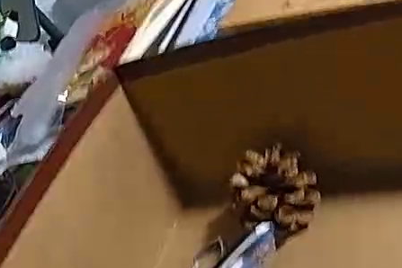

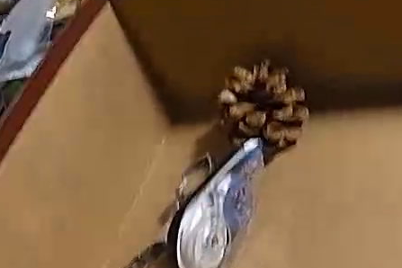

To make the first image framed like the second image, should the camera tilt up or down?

down

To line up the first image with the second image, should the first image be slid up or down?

up

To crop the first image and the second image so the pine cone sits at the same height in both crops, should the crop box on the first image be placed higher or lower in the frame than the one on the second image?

lower

